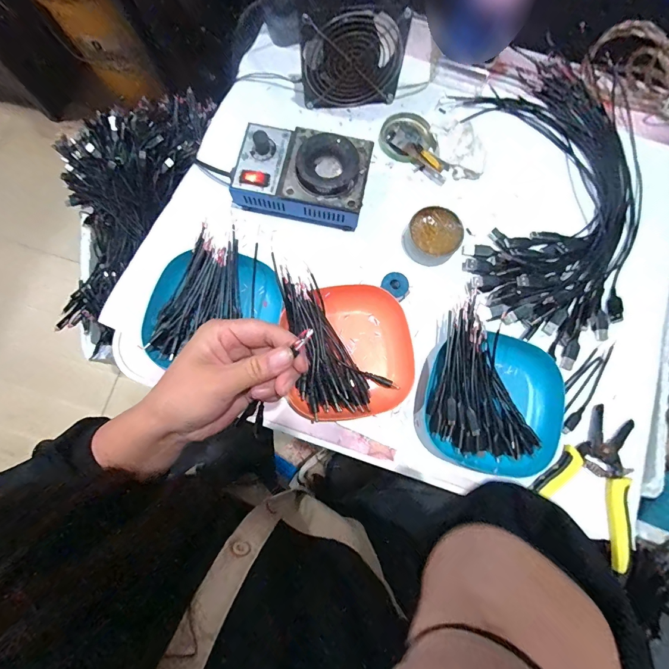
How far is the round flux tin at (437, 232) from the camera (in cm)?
43.3
